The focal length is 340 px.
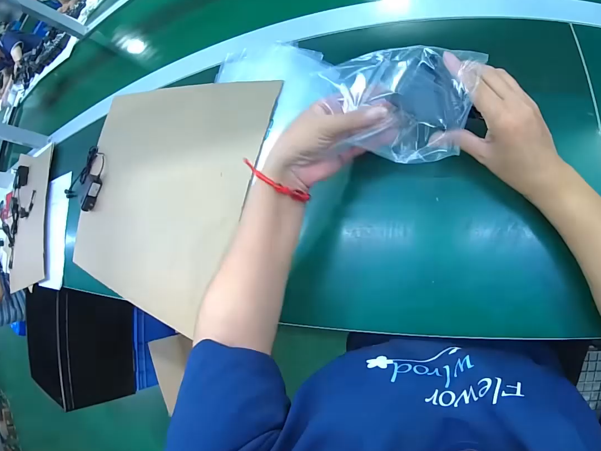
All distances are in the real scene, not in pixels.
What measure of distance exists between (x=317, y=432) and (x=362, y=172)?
28.5 centimetres

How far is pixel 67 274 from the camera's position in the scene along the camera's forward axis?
2.274ft

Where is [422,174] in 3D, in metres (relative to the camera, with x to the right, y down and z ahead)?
(0.135, -0.058, 0.363)

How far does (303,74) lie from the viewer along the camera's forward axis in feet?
1.441

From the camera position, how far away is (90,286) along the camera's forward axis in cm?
62.4

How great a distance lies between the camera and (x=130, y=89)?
2.120 ft

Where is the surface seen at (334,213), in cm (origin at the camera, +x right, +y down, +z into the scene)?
(3.9, -1.4, 40.1)

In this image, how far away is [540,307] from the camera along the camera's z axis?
278 mm

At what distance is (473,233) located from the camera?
32.2 cm

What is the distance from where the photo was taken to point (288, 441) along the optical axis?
0.196 metres

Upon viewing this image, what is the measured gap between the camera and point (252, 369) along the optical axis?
28.2cm

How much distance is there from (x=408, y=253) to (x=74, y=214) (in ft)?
2.459

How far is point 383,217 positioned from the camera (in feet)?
1.220

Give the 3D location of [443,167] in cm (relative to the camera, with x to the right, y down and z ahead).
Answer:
(15.7, -6.7, 35.4)

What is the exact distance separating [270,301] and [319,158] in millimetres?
150
